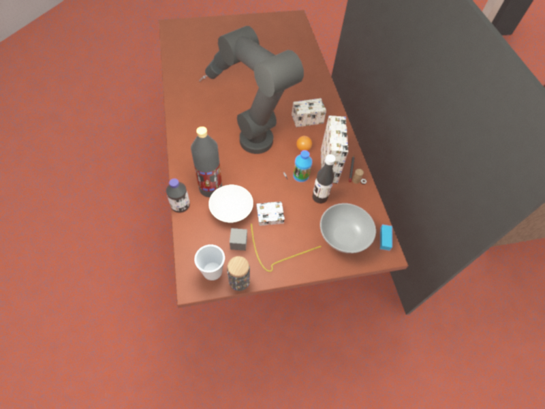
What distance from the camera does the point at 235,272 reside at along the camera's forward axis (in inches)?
44.61

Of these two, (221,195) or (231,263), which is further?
(221,195)

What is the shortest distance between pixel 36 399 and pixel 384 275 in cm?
173.8

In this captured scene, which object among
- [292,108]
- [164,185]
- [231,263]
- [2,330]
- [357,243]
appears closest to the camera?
[231,263]

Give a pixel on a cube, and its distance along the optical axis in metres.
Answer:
[238, 239], 1.274 metres

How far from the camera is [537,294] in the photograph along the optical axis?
2031mm

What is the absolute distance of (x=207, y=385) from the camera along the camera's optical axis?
1.73 meters

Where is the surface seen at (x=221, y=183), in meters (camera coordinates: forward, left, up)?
(1.401, 0.188, 0.076)

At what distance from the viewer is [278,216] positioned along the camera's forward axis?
135.7cm

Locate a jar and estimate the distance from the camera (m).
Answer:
[238,273], 1.131 m

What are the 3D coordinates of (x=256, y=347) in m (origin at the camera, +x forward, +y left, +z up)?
(1.821, 0.076, -0.683)

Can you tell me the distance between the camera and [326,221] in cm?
135.7

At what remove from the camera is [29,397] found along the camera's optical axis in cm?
166.8

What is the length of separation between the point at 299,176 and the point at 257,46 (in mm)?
484

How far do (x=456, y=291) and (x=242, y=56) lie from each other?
5.295ft

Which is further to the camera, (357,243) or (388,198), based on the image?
(388,198)

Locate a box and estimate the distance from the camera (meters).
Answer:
[270, 213], 1.361 meters

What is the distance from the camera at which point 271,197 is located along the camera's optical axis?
1434 millimetres

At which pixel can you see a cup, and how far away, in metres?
[210,261], 1.271 metres

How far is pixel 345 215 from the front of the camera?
4.529 feet

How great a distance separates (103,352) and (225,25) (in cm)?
171.9
